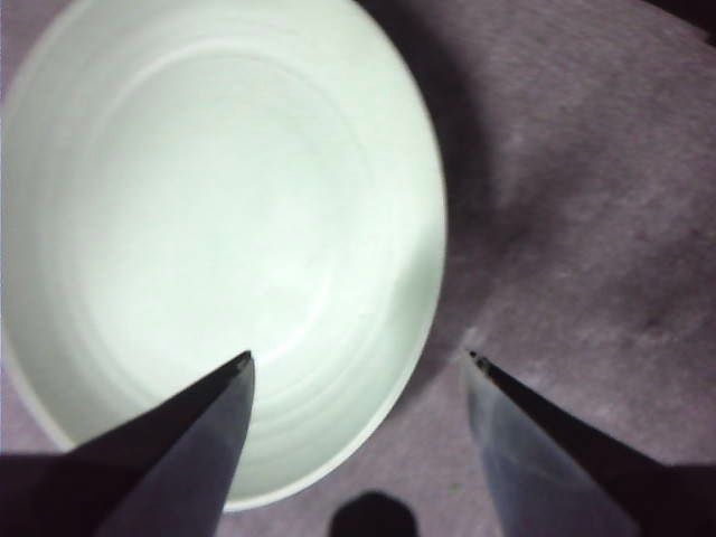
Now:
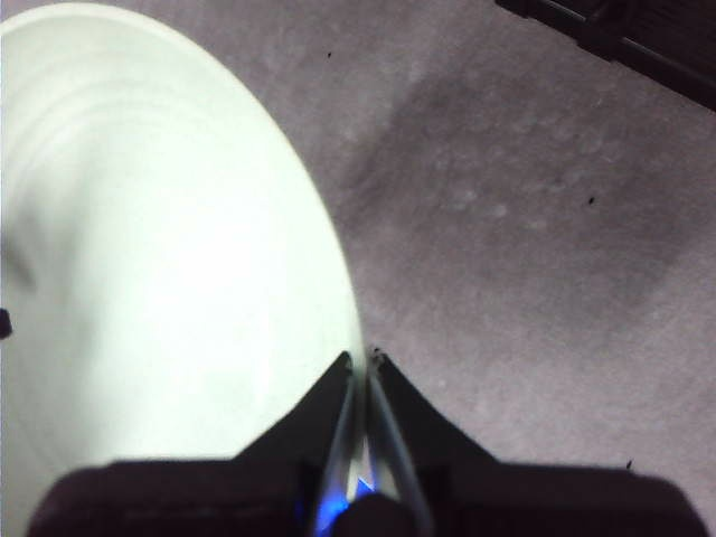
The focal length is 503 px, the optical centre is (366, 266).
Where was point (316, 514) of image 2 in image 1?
on the gripper
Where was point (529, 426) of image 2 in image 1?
out of view
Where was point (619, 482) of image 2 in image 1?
on the gripper
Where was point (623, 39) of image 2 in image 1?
out of view
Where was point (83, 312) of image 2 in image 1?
out of view
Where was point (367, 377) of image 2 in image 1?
on the gripper
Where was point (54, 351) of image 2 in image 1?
out of view
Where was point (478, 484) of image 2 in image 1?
on the gripper
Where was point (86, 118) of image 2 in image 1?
out of view
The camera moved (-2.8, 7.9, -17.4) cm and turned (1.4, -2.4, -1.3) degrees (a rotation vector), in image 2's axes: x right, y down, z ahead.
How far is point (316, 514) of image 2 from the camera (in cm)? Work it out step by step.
Same point in image 1: it moves with the camera, so can't triangulate
Depth ~ 7.4 cm
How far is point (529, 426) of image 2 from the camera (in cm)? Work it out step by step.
Same point in image 1: out of view, so can't triangulate
Depth ~ 33.6 cm
